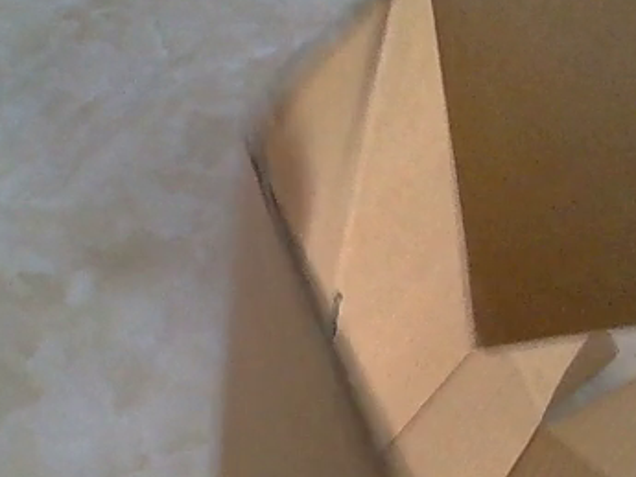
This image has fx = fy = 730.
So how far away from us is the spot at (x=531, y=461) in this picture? roughly 27.1cm
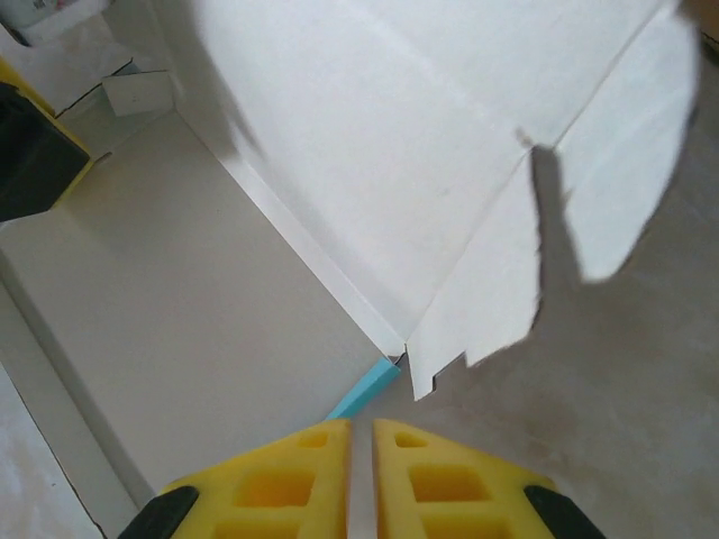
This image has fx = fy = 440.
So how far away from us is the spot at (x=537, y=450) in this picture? roughly 19.5cm
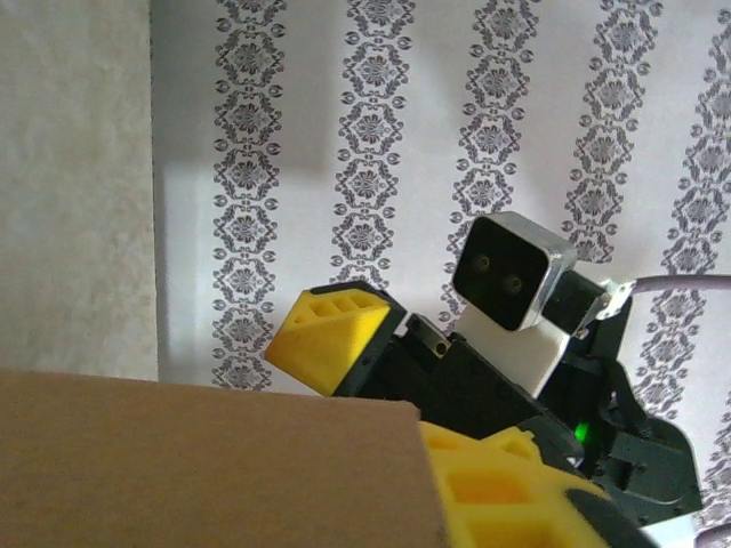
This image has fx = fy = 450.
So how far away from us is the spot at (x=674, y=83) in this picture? roughly 50.1cm
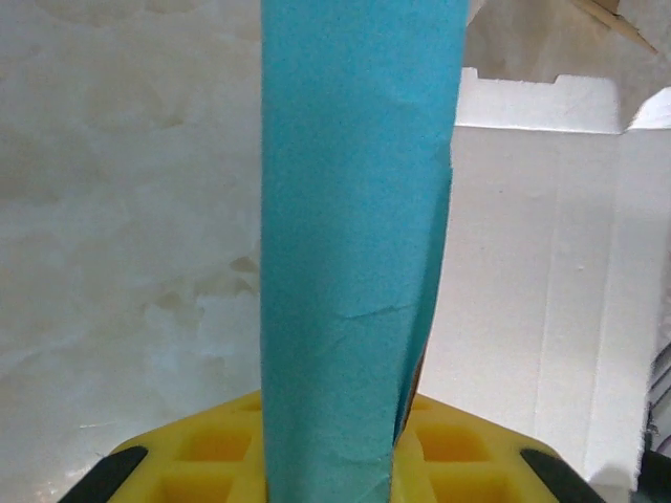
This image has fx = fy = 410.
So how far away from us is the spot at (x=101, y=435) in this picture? roughly 16.7cm
